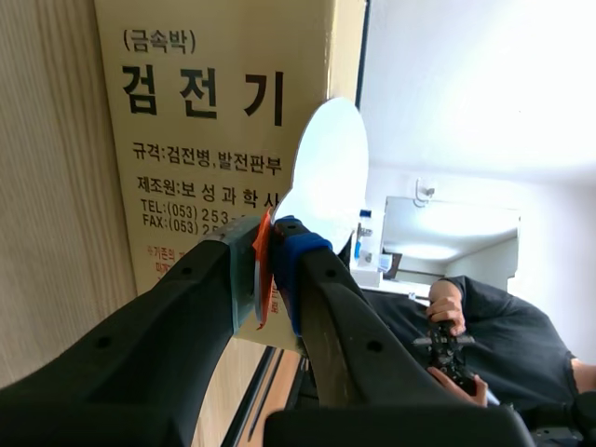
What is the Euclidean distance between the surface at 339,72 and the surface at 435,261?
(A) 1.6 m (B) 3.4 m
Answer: B
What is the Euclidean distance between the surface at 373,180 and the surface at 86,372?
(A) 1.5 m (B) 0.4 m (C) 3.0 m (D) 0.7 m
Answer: C
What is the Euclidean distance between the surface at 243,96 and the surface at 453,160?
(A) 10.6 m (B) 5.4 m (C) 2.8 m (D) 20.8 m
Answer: C
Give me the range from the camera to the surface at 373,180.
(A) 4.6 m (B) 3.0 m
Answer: B
